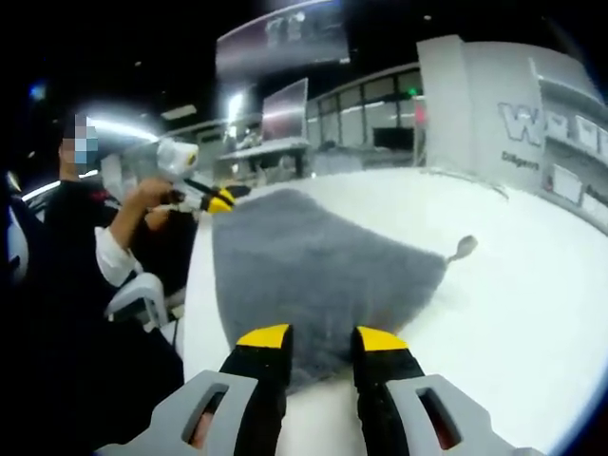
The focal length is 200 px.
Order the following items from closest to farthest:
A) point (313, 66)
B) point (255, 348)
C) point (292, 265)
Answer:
point (255, 348) → point (292, 265) → point (313, 66)

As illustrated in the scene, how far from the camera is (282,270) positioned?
0.170 metres

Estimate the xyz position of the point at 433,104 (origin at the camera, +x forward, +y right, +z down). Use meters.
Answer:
(2.077, 1.720, -1.904)

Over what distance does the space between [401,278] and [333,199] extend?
1.067ft

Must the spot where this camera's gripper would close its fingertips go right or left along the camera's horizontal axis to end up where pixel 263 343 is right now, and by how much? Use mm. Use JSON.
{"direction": "left", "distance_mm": 37}

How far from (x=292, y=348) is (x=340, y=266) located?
3.17 inches

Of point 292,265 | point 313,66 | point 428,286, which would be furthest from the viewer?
point 313,66

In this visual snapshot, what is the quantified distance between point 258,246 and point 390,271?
0.139m

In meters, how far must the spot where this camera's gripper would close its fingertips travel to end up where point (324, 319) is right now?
0.009

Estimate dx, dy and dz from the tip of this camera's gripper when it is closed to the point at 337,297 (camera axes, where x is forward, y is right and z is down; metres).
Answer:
(0.007, 0.004, -0.012)

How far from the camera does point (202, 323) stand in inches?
5.66

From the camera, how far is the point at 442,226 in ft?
0.919

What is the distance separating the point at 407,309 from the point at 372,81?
4.798 meters

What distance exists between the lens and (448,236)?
0.818ft

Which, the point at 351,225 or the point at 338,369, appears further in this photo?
the point at 351,225

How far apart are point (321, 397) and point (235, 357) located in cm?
5.8

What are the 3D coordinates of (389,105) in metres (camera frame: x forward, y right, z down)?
(3.270, 1.500, -2.625)

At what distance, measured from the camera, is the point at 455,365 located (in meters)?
0.088

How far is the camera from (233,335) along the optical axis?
0.122 m

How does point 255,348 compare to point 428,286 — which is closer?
point 255,348

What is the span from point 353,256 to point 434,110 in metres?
3.150

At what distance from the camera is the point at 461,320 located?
4.75 inches

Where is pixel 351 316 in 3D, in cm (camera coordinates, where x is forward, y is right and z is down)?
(12.1, 2.3, 5.3)

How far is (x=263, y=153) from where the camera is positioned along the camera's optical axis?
593 millimetres

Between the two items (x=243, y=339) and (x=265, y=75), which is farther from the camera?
(x=265, y=75)

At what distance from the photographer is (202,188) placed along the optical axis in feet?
1.135

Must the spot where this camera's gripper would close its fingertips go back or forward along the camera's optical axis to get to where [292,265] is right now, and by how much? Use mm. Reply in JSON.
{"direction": "forward", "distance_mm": 48}
